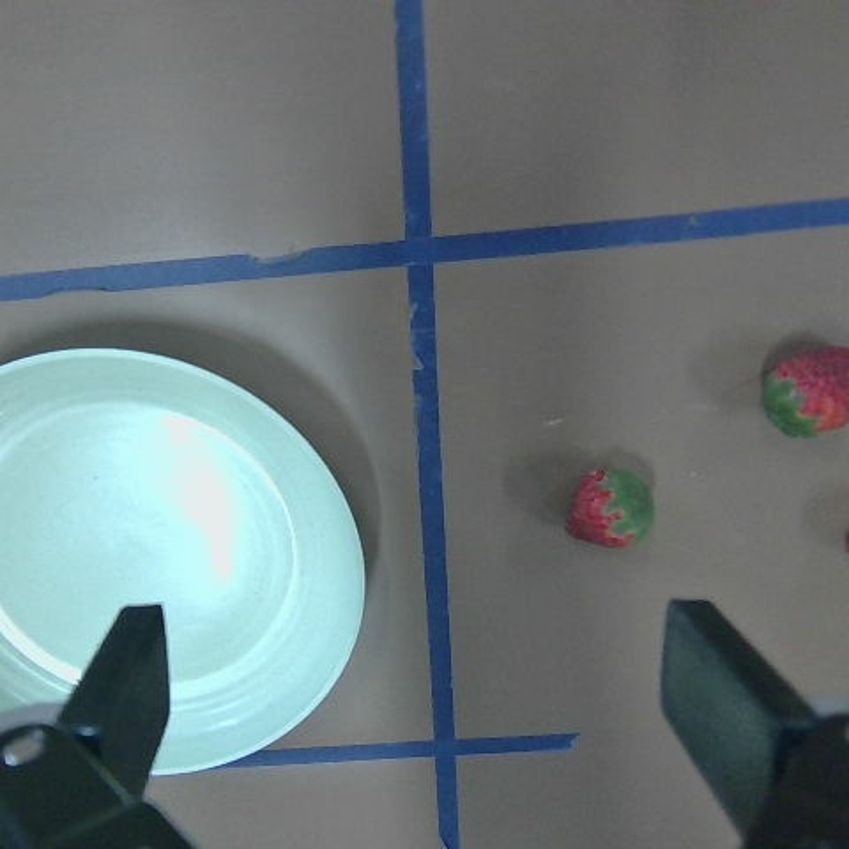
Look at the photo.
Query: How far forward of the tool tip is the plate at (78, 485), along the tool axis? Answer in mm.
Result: around 176 mm
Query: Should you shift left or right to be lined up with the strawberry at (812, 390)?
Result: right
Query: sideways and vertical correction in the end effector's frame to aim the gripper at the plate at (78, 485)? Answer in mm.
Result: left: 128 mm, then down: 24 mm
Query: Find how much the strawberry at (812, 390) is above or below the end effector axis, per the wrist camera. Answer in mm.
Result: up: 21 mm
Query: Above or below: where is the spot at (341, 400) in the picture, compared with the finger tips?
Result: above
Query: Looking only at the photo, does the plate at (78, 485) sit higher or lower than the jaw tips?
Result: higher
